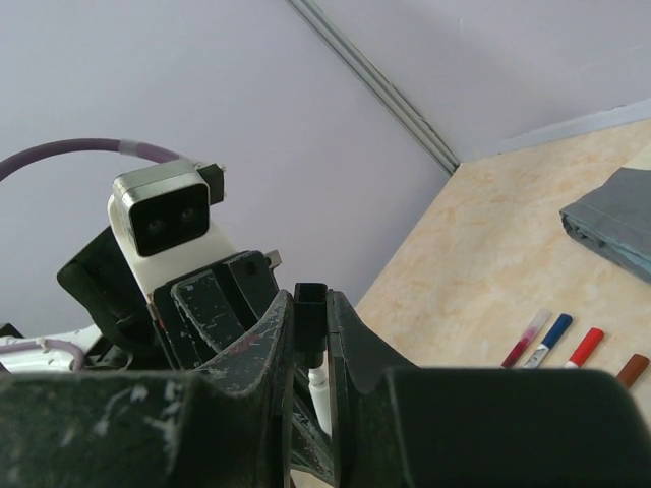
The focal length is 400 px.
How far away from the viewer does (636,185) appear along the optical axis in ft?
1.45

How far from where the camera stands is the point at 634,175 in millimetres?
459

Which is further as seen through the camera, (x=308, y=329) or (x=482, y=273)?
(x=482, y=273)

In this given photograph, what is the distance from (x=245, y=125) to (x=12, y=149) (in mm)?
412

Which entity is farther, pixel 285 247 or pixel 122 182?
pixel 285 247

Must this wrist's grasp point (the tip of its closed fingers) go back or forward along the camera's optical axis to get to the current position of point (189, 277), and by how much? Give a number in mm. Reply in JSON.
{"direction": "forward", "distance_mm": 53}

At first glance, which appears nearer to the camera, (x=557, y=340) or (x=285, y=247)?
(x=557, y=340)

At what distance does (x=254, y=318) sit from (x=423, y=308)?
486 mm

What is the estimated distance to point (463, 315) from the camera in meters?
0.56

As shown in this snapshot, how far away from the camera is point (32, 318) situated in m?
0.70

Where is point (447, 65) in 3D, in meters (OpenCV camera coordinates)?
(0.231, -0.345, 0.752)

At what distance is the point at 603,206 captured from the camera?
1.491 feet

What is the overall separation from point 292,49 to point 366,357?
88.1 cm

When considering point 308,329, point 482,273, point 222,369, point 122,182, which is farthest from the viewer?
point 482,273

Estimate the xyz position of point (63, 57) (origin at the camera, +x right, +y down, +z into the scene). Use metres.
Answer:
(-0.471, -0.342, 0.709)

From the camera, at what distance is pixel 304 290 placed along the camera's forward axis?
142mm

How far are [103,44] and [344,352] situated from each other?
0.86 m

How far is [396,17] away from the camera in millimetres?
735

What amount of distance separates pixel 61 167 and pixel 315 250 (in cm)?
50.6

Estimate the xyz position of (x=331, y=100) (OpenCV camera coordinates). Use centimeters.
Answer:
(1.3, -32.4, 87.5)

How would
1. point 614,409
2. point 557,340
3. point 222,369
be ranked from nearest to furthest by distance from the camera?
1. point 614,409
2. point 222,369
3. point 557,340

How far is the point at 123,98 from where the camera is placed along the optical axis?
2.434 feet

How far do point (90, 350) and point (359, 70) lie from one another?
30.72 inches

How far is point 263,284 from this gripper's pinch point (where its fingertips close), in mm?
71

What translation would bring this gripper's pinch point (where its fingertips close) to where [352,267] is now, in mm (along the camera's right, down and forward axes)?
(65, 26, 752)

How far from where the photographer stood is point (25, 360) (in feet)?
1.17

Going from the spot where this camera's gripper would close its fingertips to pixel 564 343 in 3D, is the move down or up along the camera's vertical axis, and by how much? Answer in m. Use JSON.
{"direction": "down", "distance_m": 0.080}
